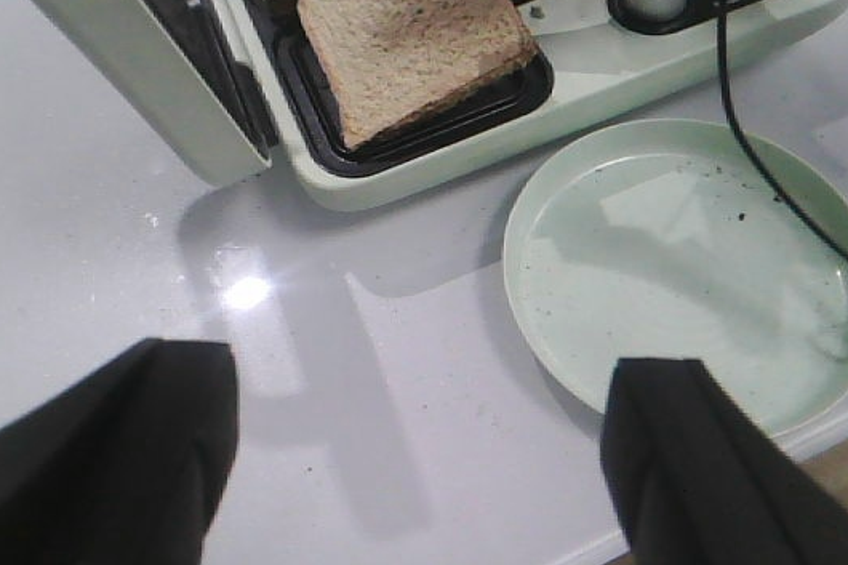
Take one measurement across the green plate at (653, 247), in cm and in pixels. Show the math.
Actual size ≈ 17.9 cm
Opposite edges: (552, 158), (801, 423)
Size in pixels = √((801 - 552)² + (423 - 158)²) = 364 px
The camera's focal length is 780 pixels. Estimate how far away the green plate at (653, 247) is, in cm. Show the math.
Distance from the camera = focal length · actual size / size in pixels = 780 · 17.9 / 364 = 38.4 cm
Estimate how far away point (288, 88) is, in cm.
43.2
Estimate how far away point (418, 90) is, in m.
0.385
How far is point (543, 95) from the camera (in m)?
0.411
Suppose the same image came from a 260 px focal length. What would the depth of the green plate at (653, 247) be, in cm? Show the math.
Distance from the camera = focal length · actual size / size in pixels = 260 · 17.9 / 364 = 12.8 cm
